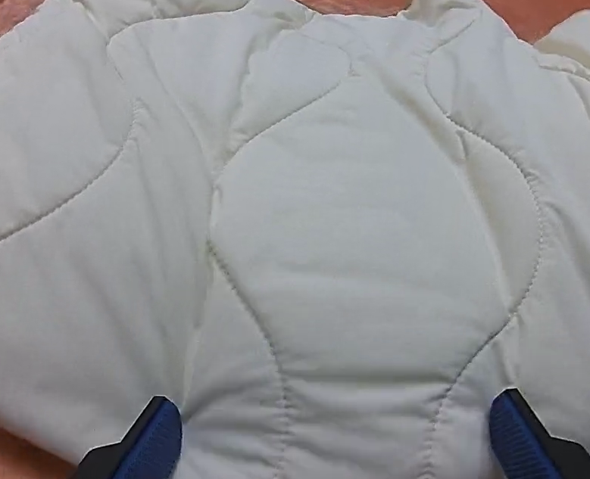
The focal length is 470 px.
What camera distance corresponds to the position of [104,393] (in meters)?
0.117

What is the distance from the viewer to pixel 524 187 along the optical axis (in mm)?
145

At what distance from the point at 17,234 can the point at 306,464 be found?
107 mm

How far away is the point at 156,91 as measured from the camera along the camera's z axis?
0.552 feet

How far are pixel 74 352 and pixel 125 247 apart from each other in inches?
1.34

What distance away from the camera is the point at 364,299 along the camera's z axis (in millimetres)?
127

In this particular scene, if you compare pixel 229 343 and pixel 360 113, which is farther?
pixel 360 113

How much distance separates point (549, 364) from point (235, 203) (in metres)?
0.108

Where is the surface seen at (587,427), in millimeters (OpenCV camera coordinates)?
(88, 56, 113)

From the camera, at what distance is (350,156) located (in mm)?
157

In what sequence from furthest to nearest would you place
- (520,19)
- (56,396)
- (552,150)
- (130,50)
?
1. (520,19)
2. (130,50)
3. (552,150)
4. (56,396)

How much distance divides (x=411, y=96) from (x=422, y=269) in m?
0.078

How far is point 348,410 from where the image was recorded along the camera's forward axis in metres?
0.115

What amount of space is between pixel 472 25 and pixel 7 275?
229 millimetres

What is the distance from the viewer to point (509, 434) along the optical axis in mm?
97

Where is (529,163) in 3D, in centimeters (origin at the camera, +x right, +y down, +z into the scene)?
(8.3, -2.9, 15.0)

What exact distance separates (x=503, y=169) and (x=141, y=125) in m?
0.128

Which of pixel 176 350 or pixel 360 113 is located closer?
pixel 176 350

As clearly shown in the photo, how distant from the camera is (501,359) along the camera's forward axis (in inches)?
4.69

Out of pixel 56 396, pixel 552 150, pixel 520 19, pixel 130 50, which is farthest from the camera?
pixel 520 19

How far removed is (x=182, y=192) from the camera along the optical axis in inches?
5.77

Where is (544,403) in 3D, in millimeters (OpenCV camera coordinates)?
(71, 47, 114)
